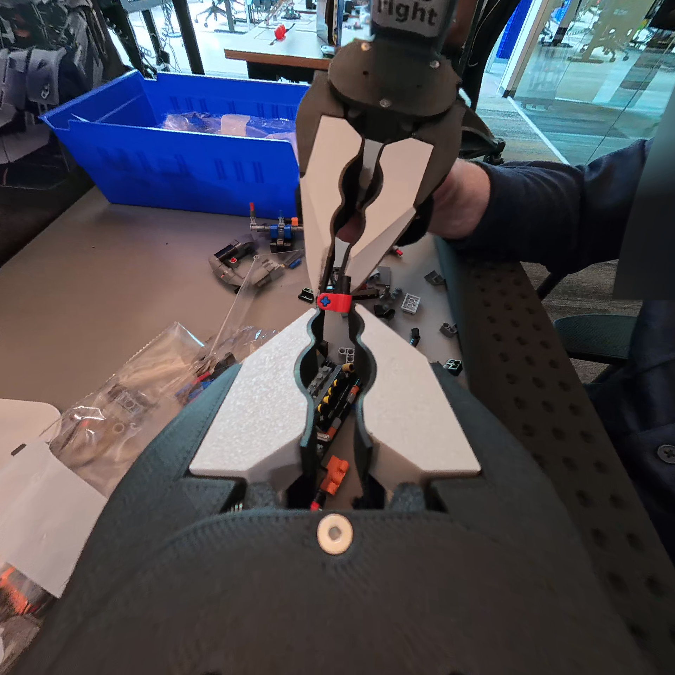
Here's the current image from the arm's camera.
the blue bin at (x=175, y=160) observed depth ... 0.337 meters
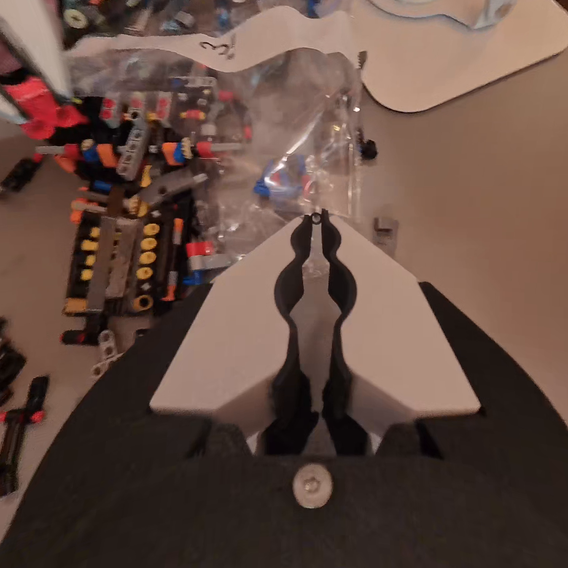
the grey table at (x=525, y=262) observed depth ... 0.188 meters
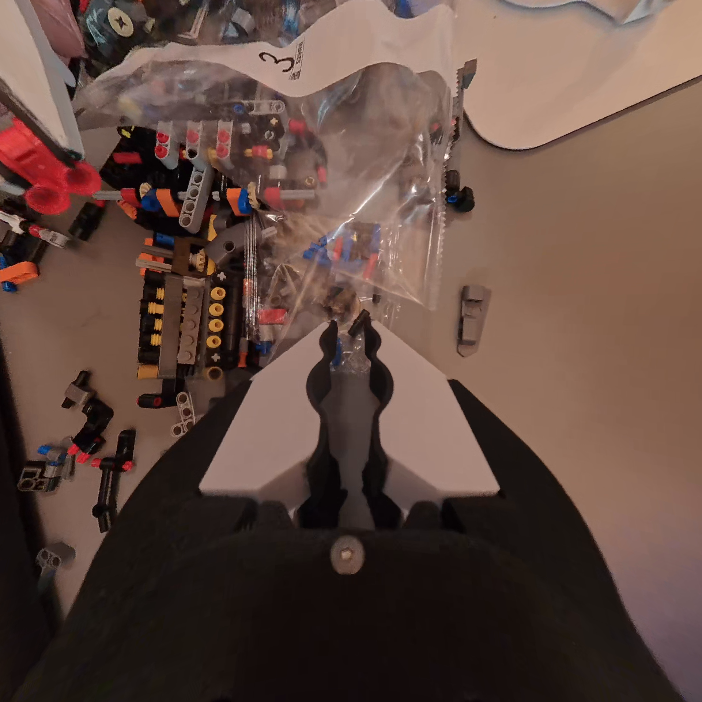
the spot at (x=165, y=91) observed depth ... 0.153 meters
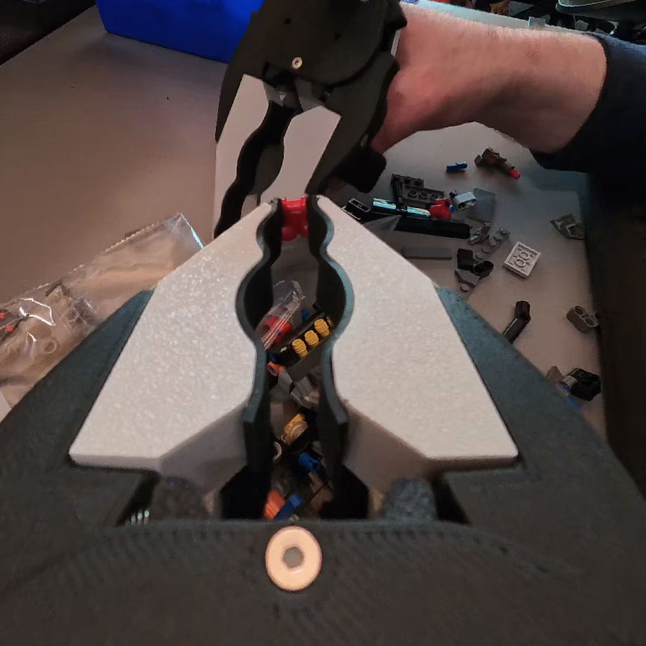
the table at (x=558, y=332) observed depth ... 0.277 meters
